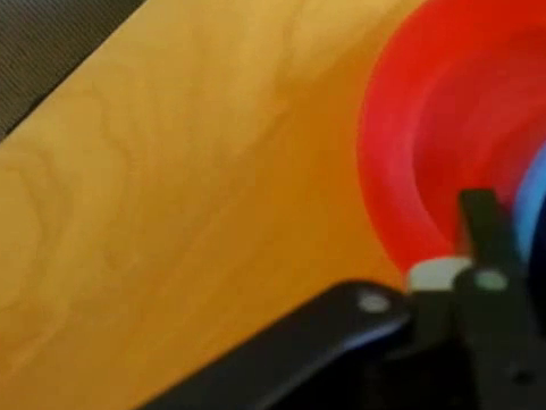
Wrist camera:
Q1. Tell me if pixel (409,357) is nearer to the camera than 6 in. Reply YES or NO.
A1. YES.

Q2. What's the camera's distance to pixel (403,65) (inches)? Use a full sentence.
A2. The distance between the lens and pixel (403,65) is 10.4 in.

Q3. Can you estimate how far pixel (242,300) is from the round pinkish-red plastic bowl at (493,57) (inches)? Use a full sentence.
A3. Pixel (242,300) lies at a distance from the round pinkish-red plastic bowl at (493,57) of about 5.0 in.

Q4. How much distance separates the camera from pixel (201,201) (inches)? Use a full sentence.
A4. From the lens, pixel (201,201) is about 12.3 in away.

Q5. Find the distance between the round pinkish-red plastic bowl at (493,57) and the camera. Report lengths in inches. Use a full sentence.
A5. The depth at the round pinkish-red plastic bowl at (493,57) is 11.2 in.

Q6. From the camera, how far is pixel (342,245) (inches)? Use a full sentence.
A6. From the lens, pixel (342,245) is about 11.9 in away.

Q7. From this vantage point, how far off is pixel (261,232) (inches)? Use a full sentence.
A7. The depth at pixel (261,232) is 12.1 in.

